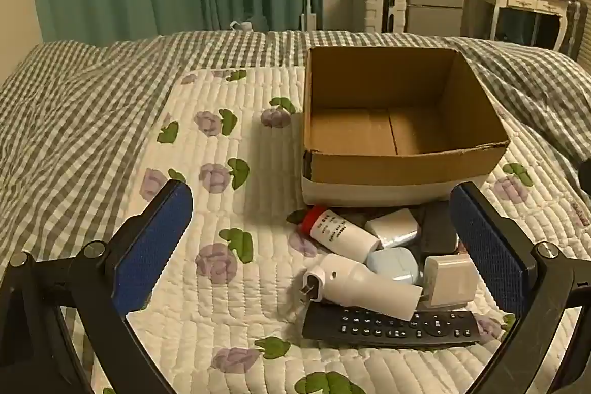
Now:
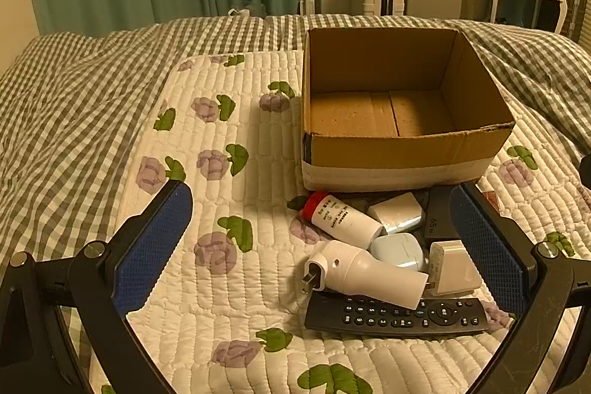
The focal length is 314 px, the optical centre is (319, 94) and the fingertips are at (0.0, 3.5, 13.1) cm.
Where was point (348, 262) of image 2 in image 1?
[345, 274]
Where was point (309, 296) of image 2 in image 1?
[307, 307]
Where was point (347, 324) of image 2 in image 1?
[344, 334]
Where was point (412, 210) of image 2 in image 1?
[408, 226]
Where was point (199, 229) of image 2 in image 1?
[201, 239]
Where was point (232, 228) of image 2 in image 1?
[233, 240]
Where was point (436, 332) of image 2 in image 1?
[430, 342]
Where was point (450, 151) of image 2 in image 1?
[446, 169]
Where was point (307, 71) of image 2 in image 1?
[308, 88]
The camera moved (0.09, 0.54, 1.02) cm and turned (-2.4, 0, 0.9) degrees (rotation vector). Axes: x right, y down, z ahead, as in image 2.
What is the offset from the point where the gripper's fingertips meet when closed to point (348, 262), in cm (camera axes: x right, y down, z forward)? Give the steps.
Match in image 1: (345, 274)
Lens distortion: too large to triangulate
Estimated depth ≈ 22.2 cm
Right of the camera ≈ 2.2 cm
Down from the camera ≈ 13.2 cm
Offset = (right, down, depth) − fingertips = (2.2, 13.2, 22.2) − (0.0, 3.5, 13.1) = (2.2, 9.7, 9.1) cm
Between the fingers? no
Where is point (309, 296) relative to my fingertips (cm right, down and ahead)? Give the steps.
Match in image 1: (307, 307)
Lens distortion: too large to triangulate
Estimated depth ≈ 21.8 cm
Right of the camera ≈ -0.8 cm
Down from the camera ≈ 16.5 cm
Offset = (right, down, depth) − fingertips = (-0.8, 16.5, 21.8) − (0.0, 3.5, 13.1) = (-0.8, 13.0, 8.7) cm
Between the fingers? no
